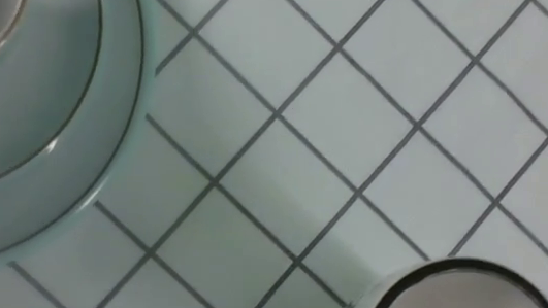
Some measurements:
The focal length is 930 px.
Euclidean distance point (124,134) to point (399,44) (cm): 13
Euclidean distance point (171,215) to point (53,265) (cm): 5
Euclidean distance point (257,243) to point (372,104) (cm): 8
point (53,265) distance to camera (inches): 14
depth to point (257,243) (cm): 38
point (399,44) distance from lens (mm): 410
